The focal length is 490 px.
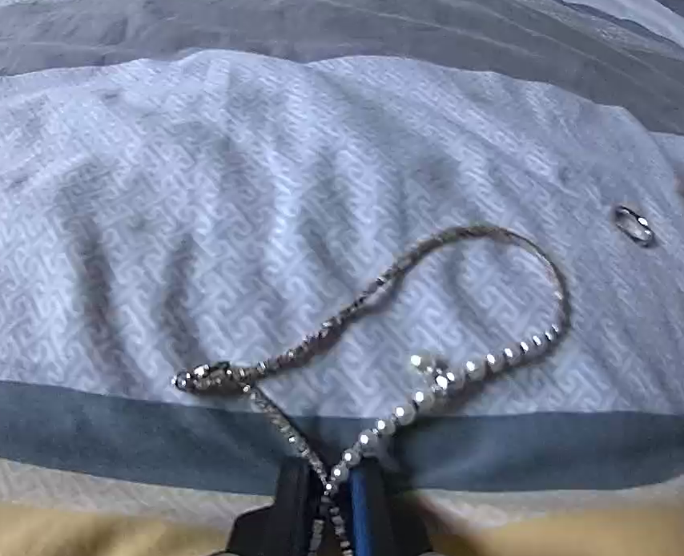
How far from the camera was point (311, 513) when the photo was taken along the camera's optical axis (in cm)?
9.2

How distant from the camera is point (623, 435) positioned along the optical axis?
0.117 m

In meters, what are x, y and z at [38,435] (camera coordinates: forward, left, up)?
(0.099, 0.074, -0.036)

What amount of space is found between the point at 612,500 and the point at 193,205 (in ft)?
0.487

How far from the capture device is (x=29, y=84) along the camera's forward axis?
0.201 m

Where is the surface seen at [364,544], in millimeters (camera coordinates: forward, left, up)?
(81, -4, -48)

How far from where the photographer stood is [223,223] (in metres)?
0.145

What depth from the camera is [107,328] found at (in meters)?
0.118

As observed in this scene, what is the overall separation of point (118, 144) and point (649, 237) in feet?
0.690

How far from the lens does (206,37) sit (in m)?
0.235

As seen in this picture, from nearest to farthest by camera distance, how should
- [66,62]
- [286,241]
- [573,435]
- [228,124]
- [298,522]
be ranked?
[298,522] → [573,435] → [286,241] → [228,124] → [66,62]

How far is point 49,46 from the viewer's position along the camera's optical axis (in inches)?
9.17

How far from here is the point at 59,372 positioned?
10.9 cm

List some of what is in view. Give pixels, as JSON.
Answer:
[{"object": "silver bead necklace", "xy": [420, 316]}]

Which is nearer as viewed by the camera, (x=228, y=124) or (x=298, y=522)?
(x=298, y=522)

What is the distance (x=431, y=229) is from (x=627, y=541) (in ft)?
0.355

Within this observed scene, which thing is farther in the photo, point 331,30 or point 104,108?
point 331,30

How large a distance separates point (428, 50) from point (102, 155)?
0.172 metres
